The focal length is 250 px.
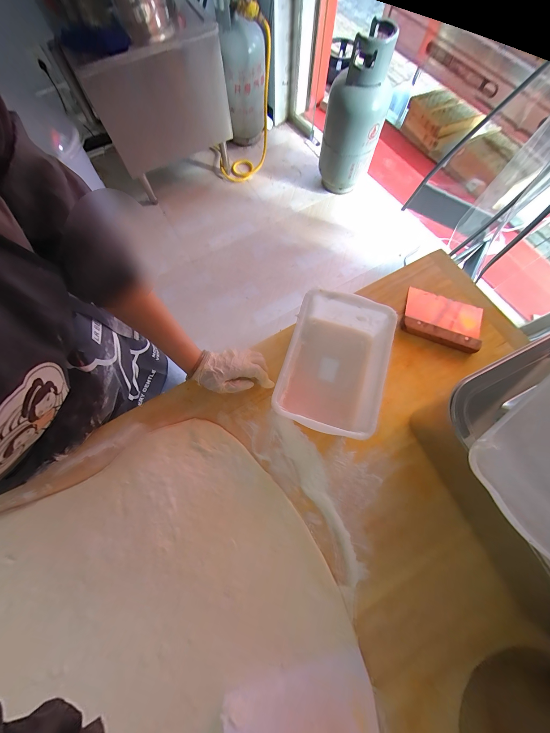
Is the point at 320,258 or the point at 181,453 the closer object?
the point at 181,453

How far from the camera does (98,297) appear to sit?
0.337 metres

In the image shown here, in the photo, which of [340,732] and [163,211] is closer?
[340,732]

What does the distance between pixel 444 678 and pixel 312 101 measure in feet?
8.144

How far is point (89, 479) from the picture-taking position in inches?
16.60

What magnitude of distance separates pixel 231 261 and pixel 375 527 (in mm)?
1458

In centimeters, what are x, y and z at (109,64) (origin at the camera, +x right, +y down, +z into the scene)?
(-73.2, -134.1, 111.9)

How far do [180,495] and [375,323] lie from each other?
0.440 metres

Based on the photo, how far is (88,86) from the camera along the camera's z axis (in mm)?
1159

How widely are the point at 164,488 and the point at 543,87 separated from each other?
70.22 inches

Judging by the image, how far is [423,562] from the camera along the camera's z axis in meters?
0.379

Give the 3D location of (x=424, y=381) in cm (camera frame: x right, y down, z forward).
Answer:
(27.2, 2.8, 45.9)

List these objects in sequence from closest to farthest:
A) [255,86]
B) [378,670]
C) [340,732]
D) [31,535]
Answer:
[340,732] < [378,670] < [31,535] < [255,86]

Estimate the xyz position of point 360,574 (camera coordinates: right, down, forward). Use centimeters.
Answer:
(12.9, 31.3, 37.9)

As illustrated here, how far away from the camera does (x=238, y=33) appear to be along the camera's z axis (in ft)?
4.166

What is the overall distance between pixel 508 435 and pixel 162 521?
47.7 centimetres

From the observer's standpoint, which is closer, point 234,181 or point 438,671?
point 438,671

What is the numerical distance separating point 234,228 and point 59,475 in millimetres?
1508

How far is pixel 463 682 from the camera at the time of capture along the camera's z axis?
34.3 centimetres

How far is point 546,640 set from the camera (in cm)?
35.8

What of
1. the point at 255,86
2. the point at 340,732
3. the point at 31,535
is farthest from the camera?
the point at 255,86

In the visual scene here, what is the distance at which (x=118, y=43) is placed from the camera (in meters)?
1.053

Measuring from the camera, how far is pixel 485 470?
0.876 ft
